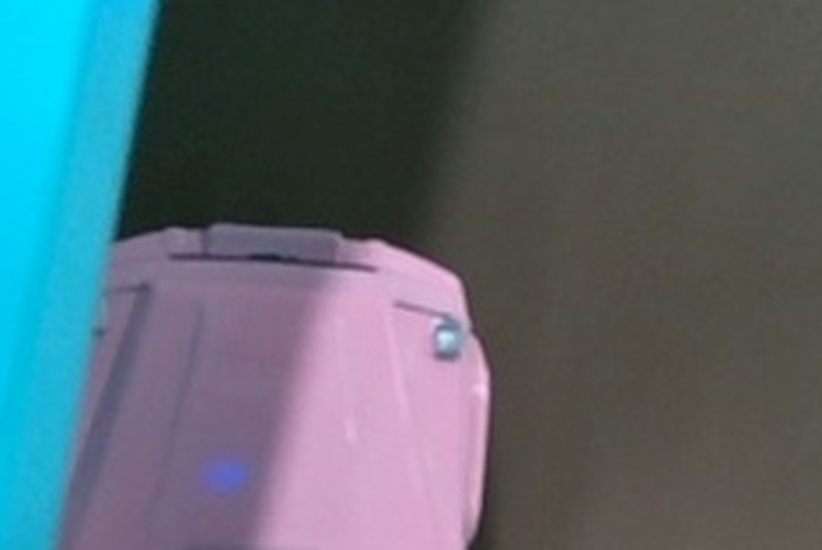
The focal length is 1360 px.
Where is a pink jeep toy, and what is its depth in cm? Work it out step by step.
Pixel: (281, 464)
Edges: (73, 476), (482, 499)
Size in pixels = sqrt((482 - 73)**2 + (499 - 476)**2) = 410 px
Actual size ~ 4.3 cm
Depth = focal length * actual size / size in pixels = 1360 * 4.3 / 410 = 14.3 cm
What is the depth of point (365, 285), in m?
0.145
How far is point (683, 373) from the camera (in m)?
0.199
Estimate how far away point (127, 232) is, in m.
0.181
